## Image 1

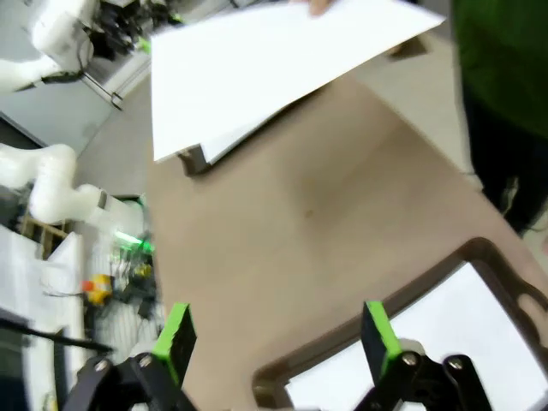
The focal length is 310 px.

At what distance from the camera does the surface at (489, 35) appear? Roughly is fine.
around 0.33 metres
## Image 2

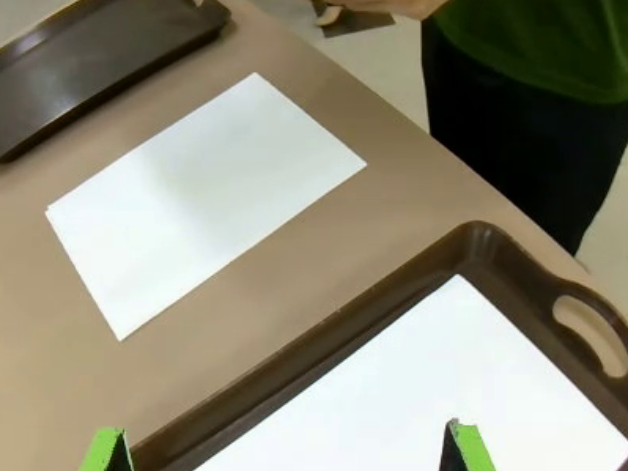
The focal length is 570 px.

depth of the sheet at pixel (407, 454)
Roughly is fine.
around 0.40 metres
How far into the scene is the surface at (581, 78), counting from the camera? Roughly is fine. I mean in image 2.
around 0.59 metres
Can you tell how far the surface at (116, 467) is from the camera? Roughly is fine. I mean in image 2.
around 0.12 metres
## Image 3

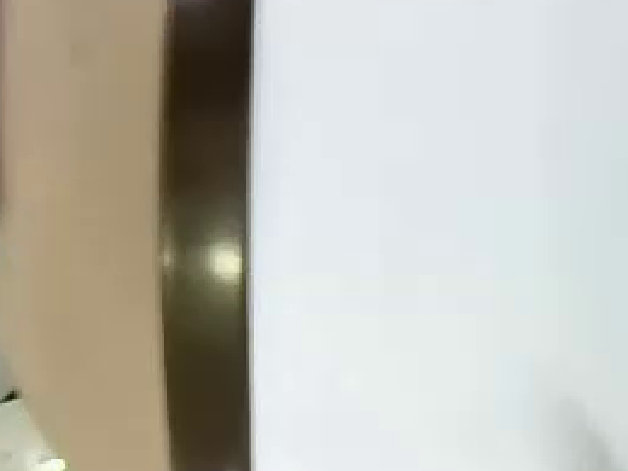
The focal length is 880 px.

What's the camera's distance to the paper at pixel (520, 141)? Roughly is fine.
around 0.19 metres
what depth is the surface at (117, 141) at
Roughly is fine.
around 0.43 metres
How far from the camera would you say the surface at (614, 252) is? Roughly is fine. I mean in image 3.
around 0.17 metres
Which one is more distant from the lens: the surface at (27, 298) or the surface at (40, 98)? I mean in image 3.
the surface at (27, 298)
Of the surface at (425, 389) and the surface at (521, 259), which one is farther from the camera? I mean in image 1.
the surface at (521, 259)
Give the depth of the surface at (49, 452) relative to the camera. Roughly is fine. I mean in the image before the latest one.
around 0.44 metres
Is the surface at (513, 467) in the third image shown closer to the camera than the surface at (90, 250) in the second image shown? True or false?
true
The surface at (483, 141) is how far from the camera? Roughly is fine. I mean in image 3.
around 0.20 metres
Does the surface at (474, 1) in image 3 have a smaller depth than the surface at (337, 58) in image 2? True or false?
true
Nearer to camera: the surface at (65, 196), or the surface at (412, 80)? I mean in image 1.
the surface at (65, 196)
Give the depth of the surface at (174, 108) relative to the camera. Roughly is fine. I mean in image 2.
around 0.67 metres
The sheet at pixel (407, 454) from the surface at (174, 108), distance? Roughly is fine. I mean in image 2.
around 0.48 metres
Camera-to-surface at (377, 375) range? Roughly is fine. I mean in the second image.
around 0.44 metres
